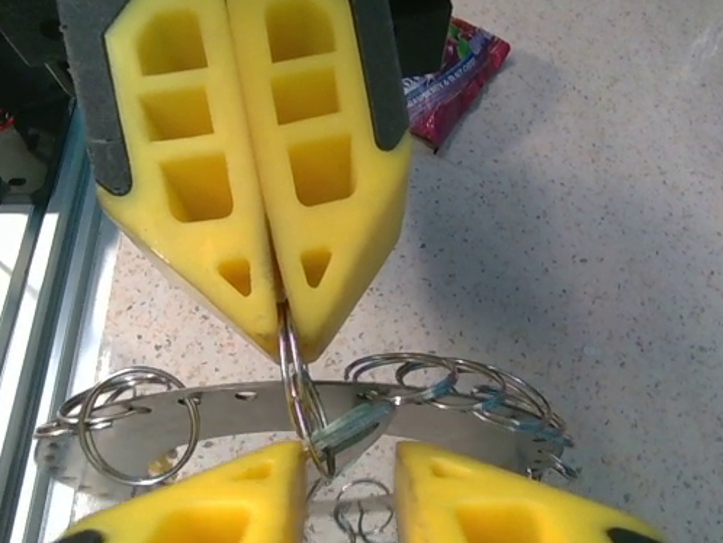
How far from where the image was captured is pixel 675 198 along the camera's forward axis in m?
0.410

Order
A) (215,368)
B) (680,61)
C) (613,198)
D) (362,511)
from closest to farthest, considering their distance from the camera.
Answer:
(362,511) < (215,368) < (613,198) < (680,61)

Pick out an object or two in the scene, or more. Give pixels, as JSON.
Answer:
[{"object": "keyring", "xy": [217, 410]}, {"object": "small bluish-silver key", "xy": [369, 418]}]

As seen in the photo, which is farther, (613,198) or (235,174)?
(613,198)

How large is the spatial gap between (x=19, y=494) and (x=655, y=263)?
1.287ft

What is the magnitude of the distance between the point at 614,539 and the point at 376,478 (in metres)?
0.239

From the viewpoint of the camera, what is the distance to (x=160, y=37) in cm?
9.3

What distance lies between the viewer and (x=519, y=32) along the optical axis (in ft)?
1.630

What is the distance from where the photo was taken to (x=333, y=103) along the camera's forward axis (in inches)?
3.78

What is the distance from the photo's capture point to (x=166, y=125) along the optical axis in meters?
0.094

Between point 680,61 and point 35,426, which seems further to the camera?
point 680,61

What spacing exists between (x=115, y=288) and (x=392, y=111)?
28.3 cm

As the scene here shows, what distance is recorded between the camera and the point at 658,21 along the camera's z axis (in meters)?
0.527

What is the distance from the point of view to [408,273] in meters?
0.355

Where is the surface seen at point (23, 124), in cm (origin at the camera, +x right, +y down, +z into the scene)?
(-22.9, -10.0, 37.4)

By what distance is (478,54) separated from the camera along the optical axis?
1.437 feet

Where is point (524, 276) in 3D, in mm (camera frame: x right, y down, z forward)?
(103, 3, 363)

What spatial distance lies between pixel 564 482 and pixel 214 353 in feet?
0.649
